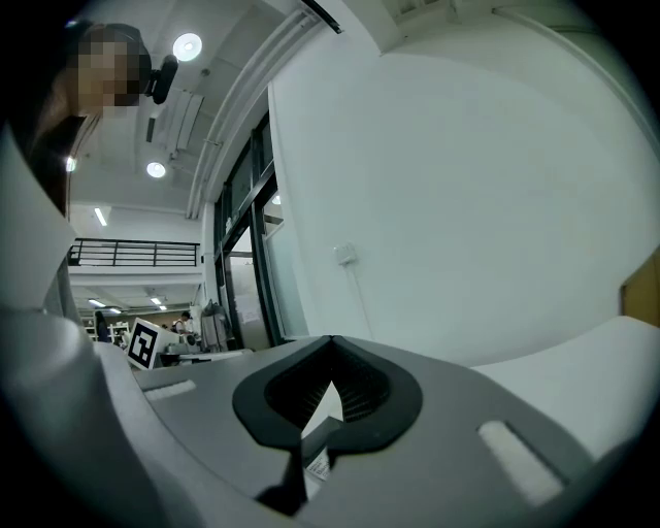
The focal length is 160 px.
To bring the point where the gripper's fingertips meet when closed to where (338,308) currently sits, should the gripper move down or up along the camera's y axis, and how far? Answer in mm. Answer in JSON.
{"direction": "down", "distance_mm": 188}

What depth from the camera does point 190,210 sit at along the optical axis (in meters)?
4.18

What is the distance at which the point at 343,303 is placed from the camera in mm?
730

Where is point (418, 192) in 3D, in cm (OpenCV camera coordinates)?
(33.2, -25.7, 51.5)

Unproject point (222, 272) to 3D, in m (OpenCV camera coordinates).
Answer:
(-2.688, 0.315, 3.399)

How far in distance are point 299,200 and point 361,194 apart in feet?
1.46

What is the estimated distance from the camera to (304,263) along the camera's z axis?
2.958 ft

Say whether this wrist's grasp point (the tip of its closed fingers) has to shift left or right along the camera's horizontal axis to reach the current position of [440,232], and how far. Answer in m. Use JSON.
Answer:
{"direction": "right", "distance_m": 0.391}

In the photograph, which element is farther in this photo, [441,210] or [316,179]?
[316,179]

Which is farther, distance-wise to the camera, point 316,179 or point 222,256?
point 222,256

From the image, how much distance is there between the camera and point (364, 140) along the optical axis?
0.65 meters

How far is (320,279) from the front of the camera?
0.83 metres

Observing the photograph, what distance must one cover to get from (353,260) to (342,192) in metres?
0.34

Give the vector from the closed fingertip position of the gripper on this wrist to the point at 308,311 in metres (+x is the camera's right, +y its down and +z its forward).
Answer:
(-0.117, 0.245, 0.754)

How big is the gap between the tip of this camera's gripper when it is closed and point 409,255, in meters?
0.54

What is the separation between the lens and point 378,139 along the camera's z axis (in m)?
0.60

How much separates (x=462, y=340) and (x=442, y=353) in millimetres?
85

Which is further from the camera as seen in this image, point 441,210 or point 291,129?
point 291,129

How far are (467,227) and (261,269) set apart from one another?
1.91 meters

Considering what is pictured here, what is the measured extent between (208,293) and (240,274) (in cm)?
132.7

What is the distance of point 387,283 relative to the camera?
598 millimetres

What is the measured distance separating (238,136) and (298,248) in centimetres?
355.7

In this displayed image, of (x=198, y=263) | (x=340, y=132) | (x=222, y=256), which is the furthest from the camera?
(x=198, y=263)

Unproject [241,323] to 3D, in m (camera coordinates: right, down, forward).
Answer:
(-1.814, 1.296, 2.801)

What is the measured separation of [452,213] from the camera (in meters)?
0.44

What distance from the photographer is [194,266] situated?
3.89 m

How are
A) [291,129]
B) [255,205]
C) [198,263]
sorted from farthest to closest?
[198,263] → [255,205] → [291,129]
